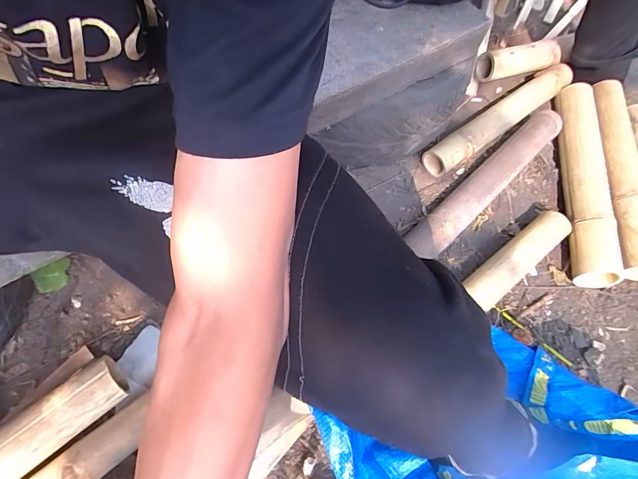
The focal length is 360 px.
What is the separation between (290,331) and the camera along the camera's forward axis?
235 mm

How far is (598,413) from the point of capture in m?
0.511

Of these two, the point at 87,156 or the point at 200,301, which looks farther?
the point at 87,156

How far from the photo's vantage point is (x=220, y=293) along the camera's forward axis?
207 mm

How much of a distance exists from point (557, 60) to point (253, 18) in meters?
1.026

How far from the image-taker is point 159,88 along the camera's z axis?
0.318 m

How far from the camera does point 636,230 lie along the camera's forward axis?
72.7 centimetres

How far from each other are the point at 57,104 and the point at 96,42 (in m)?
0.114

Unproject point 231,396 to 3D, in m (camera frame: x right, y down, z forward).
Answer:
(-0.049, 0.088, 0.205)

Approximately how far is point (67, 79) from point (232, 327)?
0.683ft

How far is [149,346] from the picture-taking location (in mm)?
649

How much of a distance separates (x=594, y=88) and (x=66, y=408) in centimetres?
131.4

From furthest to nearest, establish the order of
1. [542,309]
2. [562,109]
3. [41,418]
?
[562,109] → [542,309] → [41,418]

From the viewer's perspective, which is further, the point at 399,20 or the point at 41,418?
the point at 399,20

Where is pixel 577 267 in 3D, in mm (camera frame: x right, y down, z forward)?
(513, 55, 725)

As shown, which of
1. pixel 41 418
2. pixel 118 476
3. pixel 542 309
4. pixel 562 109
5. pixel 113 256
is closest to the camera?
pixel 113 256

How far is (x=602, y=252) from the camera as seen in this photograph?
707mm

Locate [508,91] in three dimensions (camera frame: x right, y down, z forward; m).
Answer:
(0.487, -0.380, 0.941)

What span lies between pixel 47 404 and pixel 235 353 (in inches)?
18.85

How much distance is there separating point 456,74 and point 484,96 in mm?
334

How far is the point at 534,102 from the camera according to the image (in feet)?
2.922

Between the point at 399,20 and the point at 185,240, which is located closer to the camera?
the point at 185,240

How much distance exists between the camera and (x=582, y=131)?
0.844 metres
